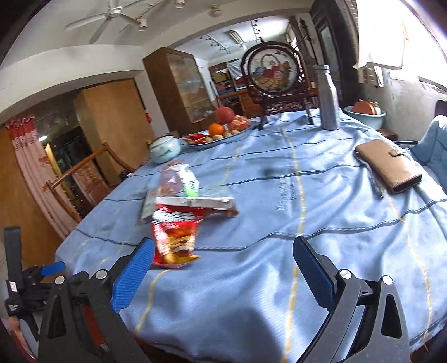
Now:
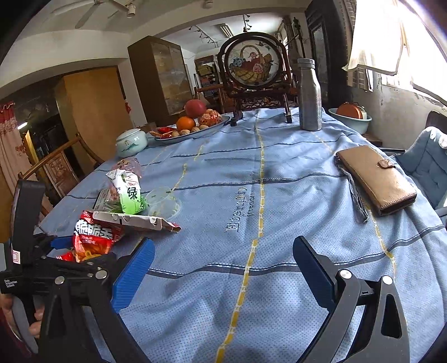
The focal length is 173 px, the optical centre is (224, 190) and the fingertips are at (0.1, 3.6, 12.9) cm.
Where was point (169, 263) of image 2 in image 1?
[233, 240]
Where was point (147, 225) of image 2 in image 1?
[218, 205]
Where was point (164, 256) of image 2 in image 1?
[227, 236]
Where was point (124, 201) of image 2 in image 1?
[188, 191]
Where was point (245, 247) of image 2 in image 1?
[294, 220]
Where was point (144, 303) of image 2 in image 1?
[219, 269]
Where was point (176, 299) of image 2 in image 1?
[246, 263]
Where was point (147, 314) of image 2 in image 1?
[222, 279]
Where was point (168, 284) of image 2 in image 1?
[236, 255]
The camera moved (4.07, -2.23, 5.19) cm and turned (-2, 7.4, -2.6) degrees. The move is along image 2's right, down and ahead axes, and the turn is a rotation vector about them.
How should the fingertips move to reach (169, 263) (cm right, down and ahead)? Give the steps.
Match in image 1: (233, 240)
Lens distortion: too large to triangulate
Depth by eye ≈ 17.2 cm
Right of the camera ≈ -6.1 cm
Down from the camera ≈ 8.0 cm
Offset = (right, down, depth) - fingertips = (-6.1, 8.0, 17.2) - (0.1, 3.6, 12.9) = (-6.2, 4.4, 4.3) cm
Would closing now pinch that exact spot? no
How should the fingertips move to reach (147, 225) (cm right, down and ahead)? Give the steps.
Match in image 1: (218, 205)
Lens distortion: too large to triangulate
Depth by eye ≈ 17.4 cm
Right of the camera ≈ -8.5 cm
Down from the camera ≈ 3.8 cm
Offset = (right, down, depth) - fingertips = (-8.5, 3.8, 17.4) - (0.1, 3.6, 12.9) = (-8.6, 0.2, 4.5) cm
Would closing now pinch that exact spot? no
